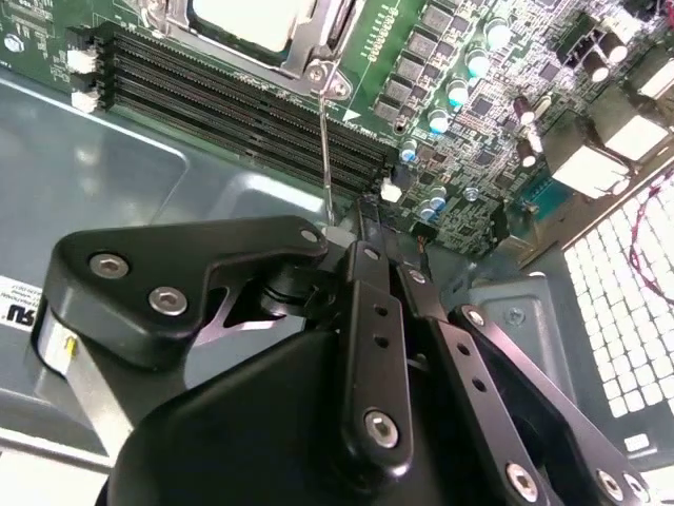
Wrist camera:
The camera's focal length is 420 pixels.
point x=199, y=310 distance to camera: 0.073 m
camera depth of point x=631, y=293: 0.145 m
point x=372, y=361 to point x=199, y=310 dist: 0.032 m
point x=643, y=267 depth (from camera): 0.144 m
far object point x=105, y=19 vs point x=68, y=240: point x=105, y=19
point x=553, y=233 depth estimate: 0.193 m
